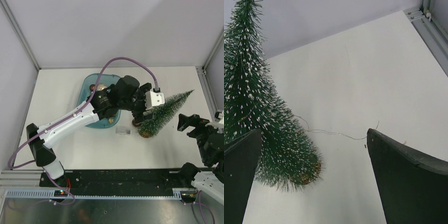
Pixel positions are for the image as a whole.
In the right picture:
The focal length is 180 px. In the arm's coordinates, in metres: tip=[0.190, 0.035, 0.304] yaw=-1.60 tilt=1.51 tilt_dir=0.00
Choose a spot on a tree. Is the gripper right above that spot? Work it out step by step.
Tree: pixel (242, 102)
Where the gripper would land: (368, 198)
Offset right in the image ≈ -0.056 m
Offset up in the image ≈ 0.027 m
Image right, in the arm's axes = (cos(yaw), sin(yaw)) = (cos(-1.60), sin(-1.60)) = (-0.029, -1.000)
Image up, in the arm's axes = (-sin(yaw), cos(yaw)) = (1.000, -0.029)
Move = offset right × image right + offset up × image up = -0.056 × (-0.029, -1.000) + 0.027 × (1.000, -0.029) = (0.029, 0.055) m
New position = tip + move = (0.190, 0.035) + (0.029, 0.055) = (0.219, 0.090) m
Distance to move = √(0.029² + 0.055²) = 0.062 m
Lined up (within 0.02 m)? 0.062 ≥ 0.02, so no
